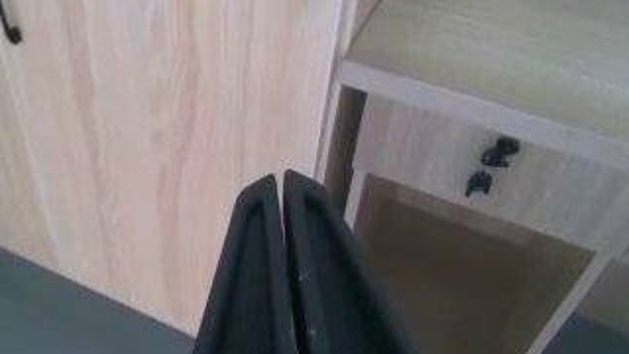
> Quick one: depth of the surface at x=510, y=124? Tell me briefly.
23.2 in.
> The surface at x=521, y=87 to the surface at x=510, y=124, how far? Tell me briefly.
1.6 in or so.
> Let me check the distance from the surface at x=504, y=256 to the surface at x=384, y=4. Tell me briefly.
Best guess: 23.3 in.
